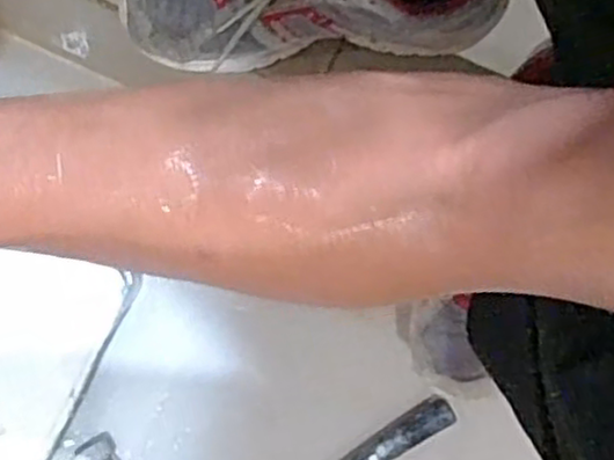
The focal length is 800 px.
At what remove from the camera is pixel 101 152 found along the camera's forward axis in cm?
29.7

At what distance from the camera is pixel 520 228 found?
0.27 metres

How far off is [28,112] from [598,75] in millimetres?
393

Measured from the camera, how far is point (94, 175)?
11.65 inches

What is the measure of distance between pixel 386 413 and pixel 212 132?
53.9 cm

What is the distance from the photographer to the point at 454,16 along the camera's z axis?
60.8 centimetres

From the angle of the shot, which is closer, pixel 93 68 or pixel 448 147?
pixel 448 147

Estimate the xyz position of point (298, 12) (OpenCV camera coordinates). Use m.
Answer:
(-0.008, -0.158, 0.589)

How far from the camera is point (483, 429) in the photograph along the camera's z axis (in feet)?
2.54

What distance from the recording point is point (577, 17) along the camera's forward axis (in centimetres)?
55.6

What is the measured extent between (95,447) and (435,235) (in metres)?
0.52

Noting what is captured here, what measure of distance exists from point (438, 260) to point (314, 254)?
0.136 feet

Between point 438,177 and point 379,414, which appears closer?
point 438,177

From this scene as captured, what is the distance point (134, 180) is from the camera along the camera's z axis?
29.5 cm

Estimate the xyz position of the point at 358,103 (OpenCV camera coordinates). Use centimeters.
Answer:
(1.8, -4.7, 30.9)

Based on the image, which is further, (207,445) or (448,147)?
(207,445)

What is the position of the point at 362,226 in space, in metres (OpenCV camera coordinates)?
(0.018, -0.001, 0.291)

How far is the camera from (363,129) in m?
0.30

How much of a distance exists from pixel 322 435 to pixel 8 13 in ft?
1.71

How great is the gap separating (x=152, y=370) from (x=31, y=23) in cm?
37.0

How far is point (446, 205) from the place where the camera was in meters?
0.28
